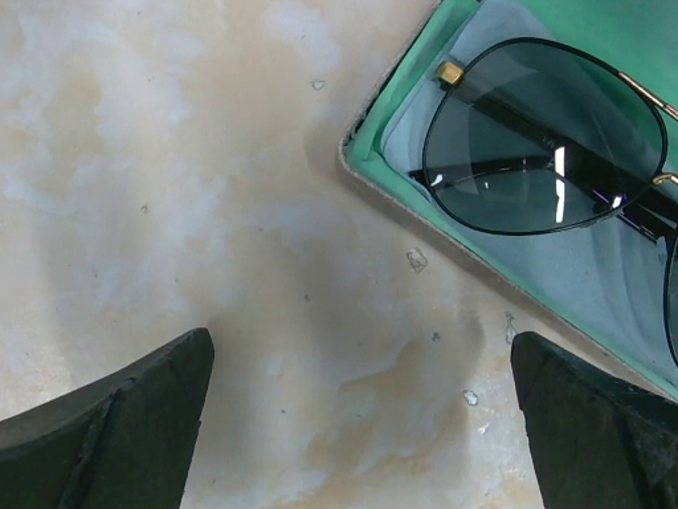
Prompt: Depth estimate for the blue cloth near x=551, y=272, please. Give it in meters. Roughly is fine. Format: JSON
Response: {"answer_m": 0.16}

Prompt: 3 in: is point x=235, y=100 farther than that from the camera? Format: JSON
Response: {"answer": true}

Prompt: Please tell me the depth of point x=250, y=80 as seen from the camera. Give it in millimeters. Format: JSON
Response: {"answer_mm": 159}

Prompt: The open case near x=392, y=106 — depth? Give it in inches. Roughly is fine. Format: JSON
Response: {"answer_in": 6}

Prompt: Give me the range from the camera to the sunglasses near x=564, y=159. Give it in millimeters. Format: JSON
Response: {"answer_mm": 147}

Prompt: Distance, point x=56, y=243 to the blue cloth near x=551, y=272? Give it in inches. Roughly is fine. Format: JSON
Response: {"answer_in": 6}

